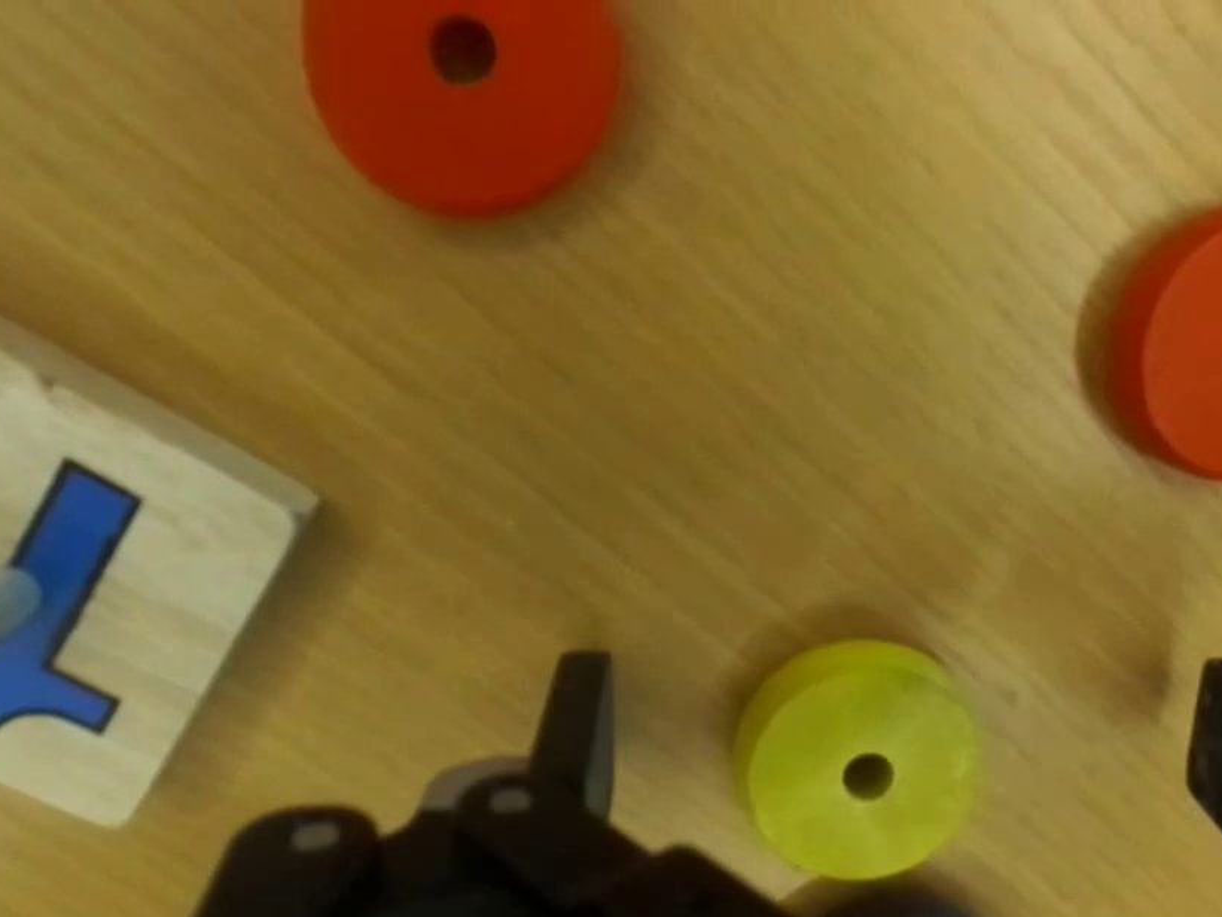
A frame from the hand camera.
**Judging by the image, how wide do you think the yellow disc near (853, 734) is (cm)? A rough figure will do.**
Roughly 4 cm.

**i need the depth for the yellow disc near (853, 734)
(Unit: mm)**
Roughly 158 mm.

